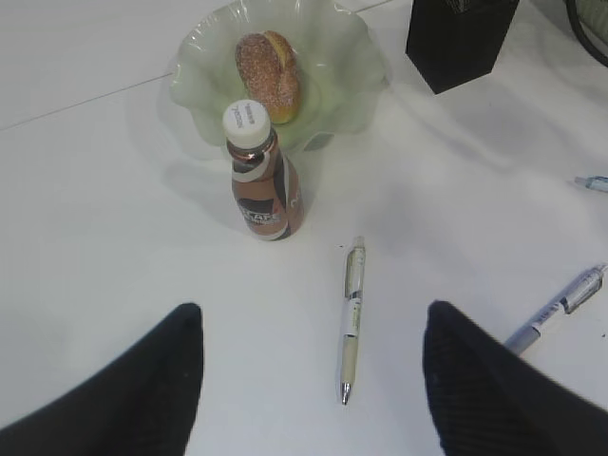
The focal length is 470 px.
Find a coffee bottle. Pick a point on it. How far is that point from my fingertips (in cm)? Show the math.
Where the fingertips would meet: pixel (313, 335), depth ≈ 12.0 cm
Coffee bottle: pixel (264, 178), depth ≈ 36.0 cm
Forward = object depth − fingertip depth = 36.0 − 12.0 = 24.0 cm
Right of the fingertips ≈ -3.3 cm
Down from the fingertips ≈ -5.8 cm
Straight-line distance = √(forward² + right² + down²) = √(24.0² + (-3.3)² + (-5.8)²) = 24.9 cm
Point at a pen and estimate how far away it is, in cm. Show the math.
Pixel: (355, 261)
Opposite edges: (344, 404), (357, 237)
Size in the image = √((357 − 344)² + (404 − 237)²) = 168 px
Actual size ≈ 14.8 cm
Distance from the camera = focal length × actual size / size in the image = 470 × 14.8 / 168 = 41.4 cm
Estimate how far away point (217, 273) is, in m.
0.444
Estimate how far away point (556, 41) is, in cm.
53.9
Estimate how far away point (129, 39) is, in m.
0.589
